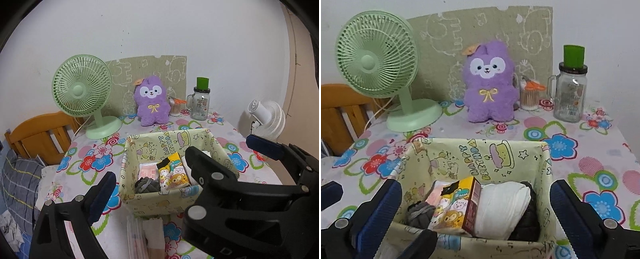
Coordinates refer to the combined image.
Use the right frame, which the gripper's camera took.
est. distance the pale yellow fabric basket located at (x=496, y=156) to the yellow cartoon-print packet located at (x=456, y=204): 100 mm
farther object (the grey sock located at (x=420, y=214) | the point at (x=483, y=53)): the point at (x=483, y=53)
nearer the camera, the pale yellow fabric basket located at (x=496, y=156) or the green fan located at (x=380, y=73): the pale yellow fabric basket
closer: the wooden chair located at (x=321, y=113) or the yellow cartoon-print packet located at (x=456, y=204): the yellow cartoon-print packet
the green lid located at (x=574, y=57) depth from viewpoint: 394 mm
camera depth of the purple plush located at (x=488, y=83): 478 mm
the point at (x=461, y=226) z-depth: 181 mm
